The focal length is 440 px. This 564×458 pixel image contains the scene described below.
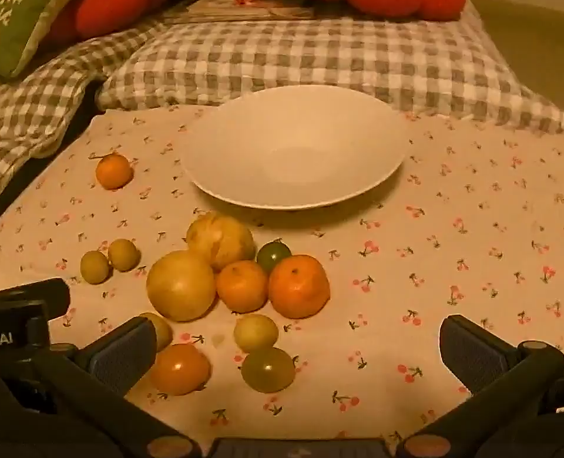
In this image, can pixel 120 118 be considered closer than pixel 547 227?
No

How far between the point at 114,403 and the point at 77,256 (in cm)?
31.5

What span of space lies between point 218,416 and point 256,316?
0.066m

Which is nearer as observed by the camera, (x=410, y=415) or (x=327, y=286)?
(x=410, y=415)

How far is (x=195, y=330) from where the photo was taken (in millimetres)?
287

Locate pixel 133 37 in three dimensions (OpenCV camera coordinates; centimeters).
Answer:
(-21.7, -27.6, 56.6)

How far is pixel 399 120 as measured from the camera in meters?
0.354

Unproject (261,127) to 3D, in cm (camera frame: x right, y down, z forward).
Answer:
(-2.0, -9.3, 39.8)

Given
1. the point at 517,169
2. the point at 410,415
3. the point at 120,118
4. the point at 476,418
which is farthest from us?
the point at 120,118

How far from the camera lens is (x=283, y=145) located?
396mm

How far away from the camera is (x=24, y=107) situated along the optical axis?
0.450 metres

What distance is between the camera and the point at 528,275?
0.932 ft

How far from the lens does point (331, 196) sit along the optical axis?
1.084 feet

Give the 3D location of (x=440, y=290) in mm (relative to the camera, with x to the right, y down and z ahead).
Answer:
(109, 43, 286)

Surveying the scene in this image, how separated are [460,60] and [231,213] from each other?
0.933 ft

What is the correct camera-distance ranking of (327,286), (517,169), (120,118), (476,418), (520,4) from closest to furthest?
(476,418)
(327,286)
(517,169)
(120,118)
(520,4)

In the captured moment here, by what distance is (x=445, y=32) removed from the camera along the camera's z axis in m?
0.439

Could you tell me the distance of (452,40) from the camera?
42.3 cm

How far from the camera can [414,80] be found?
16.32 inches

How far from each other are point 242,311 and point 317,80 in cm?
26.3

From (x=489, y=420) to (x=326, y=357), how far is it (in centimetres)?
20.8

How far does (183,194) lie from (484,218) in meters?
0.257

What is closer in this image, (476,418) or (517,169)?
(476,418)
